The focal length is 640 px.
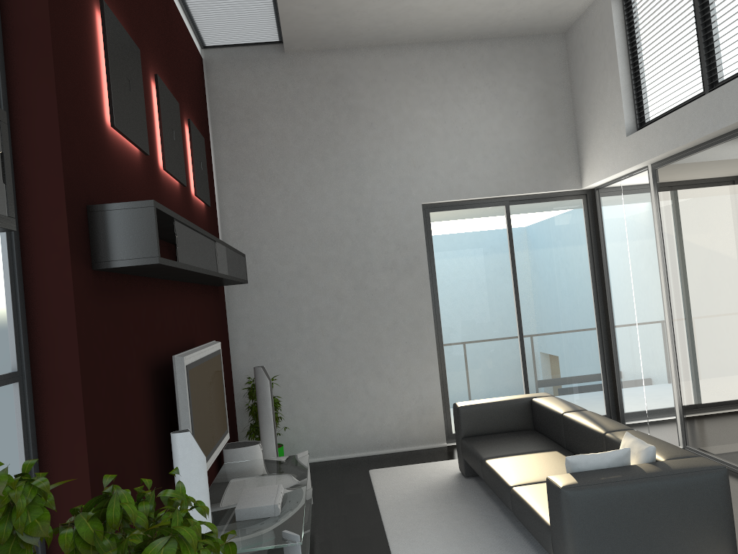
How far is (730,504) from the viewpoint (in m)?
3.32

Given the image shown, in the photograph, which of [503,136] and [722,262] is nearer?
[722,262]

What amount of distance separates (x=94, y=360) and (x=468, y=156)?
521 centimetres

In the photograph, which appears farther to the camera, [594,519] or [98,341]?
[594,519]

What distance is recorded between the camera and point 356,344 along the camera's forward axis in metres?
7.02

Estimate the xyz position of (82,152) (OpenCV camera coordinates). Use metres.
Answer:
(-1.34, -0.58, 2.98)

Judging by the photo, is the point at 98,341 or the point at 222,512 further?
the point at 222,512

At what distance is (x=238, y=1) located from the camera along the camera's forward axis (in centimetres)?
601

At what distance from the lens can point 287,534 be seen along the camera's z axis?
3.58 metres

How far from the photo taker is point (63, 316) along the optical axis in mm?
2698

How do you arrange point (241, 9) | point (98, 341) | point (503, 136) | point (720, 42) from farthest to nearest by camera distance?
point (503, 136) > point (241, 9) > point (720, 42) > point (98, 341)

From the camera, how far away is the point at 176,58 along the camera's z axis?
553cm

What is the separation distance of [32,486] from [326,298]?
589 centimetres

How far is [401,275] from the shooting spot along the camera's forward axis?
279 inches

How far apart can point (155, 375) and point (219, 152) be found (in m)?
3.72

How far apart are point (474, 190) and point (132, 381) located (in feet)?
15.6

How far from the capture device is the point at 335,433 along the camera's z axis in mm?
6972

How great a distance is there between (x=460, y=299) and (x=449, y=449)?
65.2 inches

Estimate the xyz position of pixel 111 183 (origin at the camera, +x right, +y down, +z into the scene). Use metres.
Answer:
(-1.36, -0.49, 3.37)

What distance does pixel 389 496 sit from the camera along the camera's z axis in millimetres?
5461

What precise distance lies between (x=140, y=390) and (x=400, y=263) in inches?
157

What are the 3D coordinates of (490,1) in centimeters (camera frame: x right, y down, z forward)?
(120, -272, 630)

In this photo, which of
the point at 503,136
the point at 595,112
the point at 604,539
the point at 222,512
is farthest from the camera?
the point at 503,136
